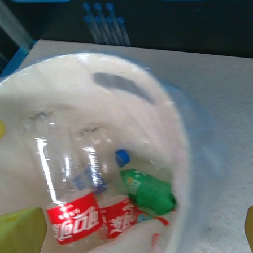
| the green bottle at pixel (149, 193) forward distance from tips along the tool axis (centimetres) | 24.5 |
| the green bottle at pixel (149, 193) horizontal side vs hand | right |
